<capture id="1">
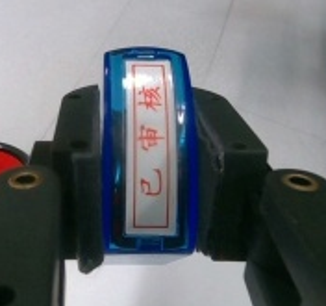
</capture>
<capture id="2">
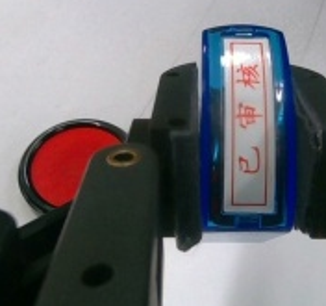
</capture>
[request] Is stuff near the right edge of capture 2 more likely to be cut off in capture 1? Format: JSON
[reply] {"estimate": "no"}
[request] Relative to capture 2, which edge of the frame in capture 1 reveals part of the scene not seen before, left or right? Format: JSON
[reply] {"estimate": "right"}
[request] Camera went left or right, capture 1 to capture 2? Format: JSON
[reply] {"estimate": "left"}
